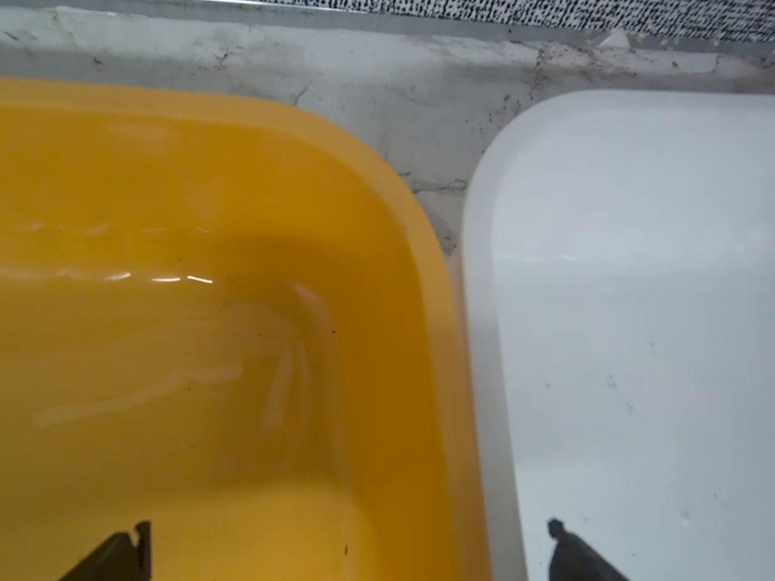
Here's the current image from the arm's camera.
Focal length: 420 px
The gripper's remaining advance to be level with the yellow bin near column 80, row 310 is 0.073 meters.
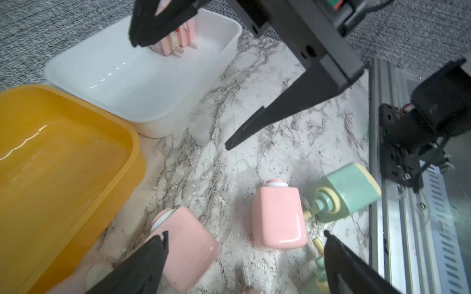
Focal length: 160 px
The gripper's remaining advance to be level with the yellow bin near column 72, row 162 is 0.166 meters.
